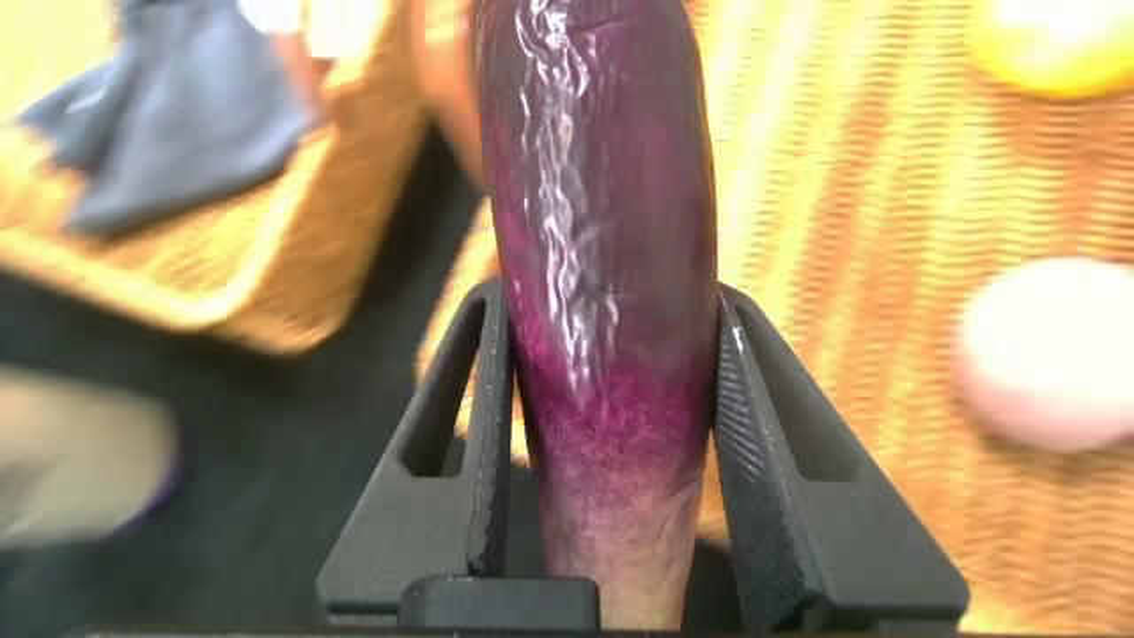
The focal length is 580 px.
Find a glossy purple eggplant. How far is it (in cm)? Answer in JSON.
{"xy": [603, 264], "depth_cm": 9.7}
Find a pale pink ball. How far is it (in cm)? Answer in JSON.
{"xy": [1055, 346], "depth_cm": 18.9}
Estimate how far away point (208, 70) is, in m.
0.302
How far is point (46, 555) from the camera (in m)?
0.285
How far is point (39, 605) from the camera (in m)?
0.281
